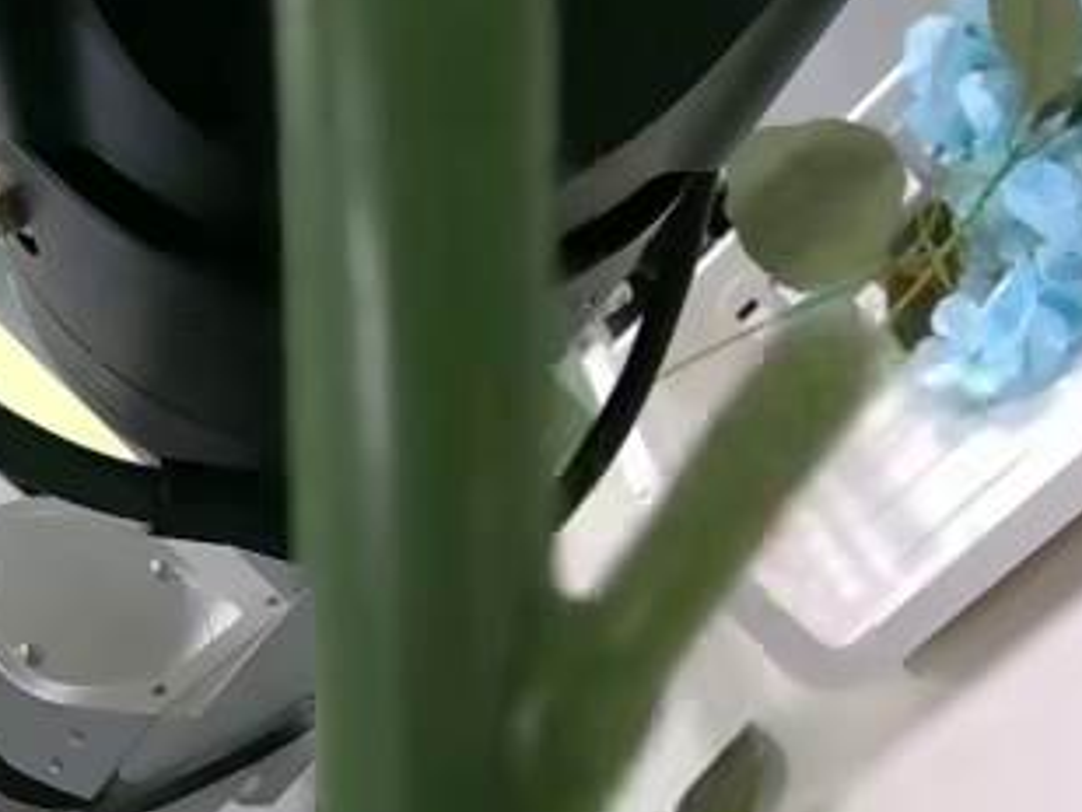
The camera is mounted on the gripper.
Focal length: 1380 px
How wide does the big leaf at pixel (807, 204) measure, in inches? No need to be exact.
around 3 inches
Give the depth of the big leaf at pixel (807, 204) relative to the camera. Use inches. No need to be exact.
around 28 inches
